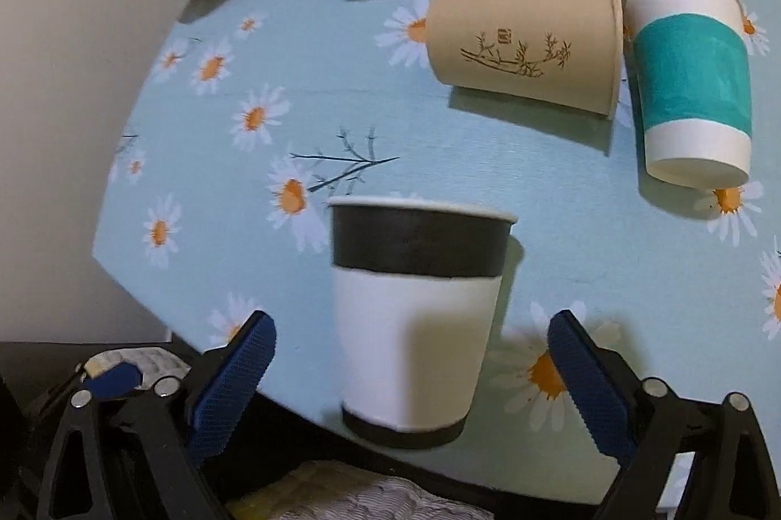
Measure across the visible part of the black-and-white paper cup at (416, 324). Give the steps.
Real span ≈ 5.5 cm
Endpoints: (335, 315), (488, 332)
Span in pixels = √((488 − 335)² + (332 − 315)²) = 154 px
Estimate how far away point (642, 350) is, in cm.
13.1
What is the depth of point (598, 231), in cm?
15.0
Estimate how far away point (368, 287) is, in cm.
10.8
